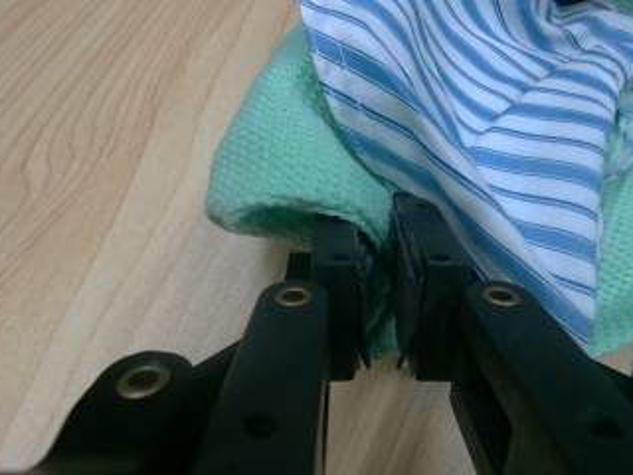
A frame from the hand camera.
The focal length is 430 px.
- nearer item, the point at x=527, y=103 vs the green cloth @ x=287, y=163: green cloth @ x=287, y=163
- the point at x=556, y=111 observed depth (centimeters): 12
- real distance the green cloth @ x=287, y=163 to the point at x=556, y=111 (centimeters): 8
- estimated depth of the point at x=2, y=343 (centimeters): 13
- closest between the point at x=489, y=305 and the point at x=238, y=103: point at x=489, y=305
